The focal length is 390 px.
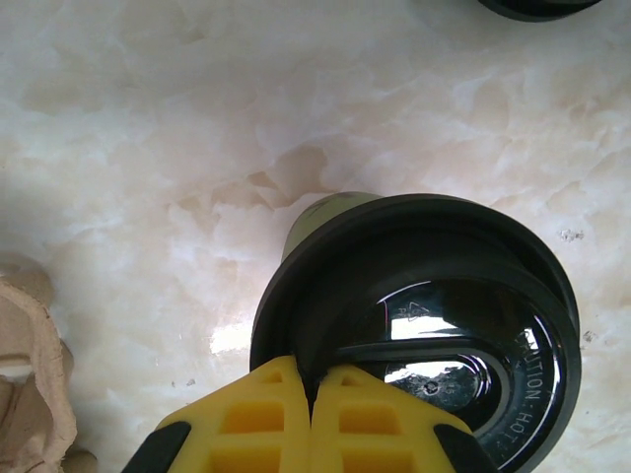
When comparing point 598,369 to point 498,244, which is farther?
point 598,369

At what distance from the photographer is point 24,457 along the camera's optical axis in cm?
17.8

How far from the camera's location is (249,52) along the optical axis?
0.176m

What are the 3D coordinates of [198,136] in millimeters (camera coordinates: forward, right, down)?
(183, -52, -49)

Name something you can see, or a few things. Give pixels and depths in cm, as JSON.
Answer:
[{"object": "black lid", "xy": [444, 325], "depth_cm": 8.9}]

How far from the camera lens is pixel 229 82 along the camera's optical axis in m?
0.179

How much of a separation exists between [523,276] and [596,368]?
228 millimetres

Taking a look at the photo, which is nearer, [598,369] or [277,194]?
[277,194]

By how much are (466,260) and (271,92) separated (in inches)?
5.30

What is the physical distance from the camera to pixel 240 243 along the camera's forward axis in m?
0.200

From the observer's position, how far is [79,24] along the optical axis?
166mm

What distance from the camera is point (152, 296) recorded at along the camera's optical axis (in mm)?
202

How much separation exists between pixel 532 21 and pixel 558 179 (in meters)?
0.085

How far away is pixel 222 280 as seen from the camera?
0.668ft

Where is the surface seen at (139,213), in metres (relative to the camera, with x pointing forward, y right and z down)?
(0.190, -0.083, -0.013)

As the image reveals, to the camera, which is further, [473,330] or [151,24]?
[151,24]

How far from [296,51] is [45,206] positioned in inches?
5.50

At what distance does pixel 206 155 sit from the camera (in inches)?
7.33
